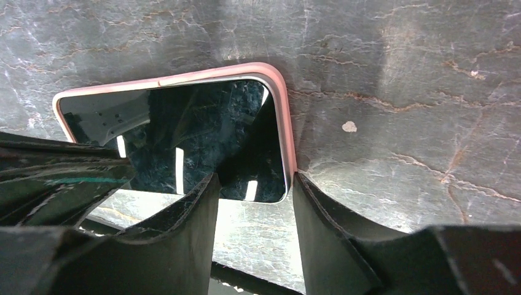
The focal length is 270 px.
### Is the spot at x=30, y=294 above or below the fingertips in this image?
below

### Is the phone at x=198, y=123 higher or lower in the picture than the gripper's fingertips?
higher

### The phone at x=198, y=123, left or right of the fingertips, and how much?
left 3.1 cm

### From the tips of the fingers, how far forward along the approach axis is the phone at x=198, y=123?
about 2.0 cm

